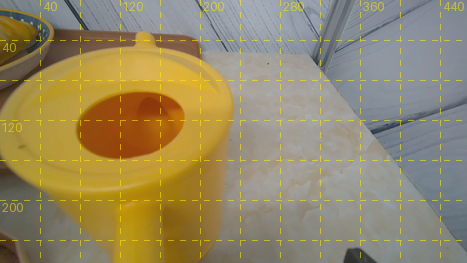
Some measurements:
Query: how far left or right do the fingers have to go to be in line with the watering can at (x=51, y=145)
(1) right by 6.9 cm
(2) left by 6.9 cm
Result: 2
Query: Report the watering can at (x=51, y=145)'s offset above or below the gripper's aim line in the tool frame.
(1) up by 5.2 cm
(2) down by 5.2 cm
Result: 1
